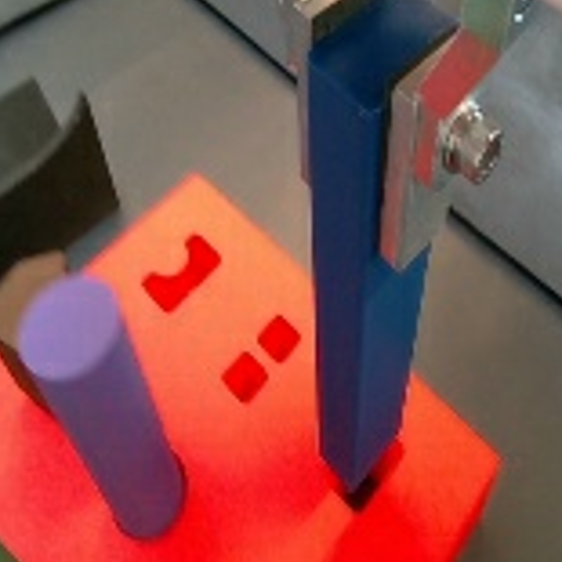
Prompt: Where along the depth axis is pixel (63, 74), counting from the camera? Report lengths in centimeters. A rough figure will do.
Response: 52 centimeters

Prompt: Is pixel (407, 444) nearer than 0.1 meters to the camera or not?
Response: no

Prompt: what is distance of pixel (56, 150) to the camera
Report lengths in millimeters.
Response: 383 millimeters

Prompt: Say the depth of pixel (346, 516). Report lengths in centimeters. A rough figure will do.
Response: 25 centimeters

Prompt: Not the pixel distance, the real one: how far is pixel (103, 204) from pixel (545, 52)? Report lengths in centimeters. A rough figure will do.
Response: 32 centimeters

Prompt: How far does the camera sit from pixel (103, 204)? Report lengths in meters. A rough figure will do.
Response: 0.43 meters

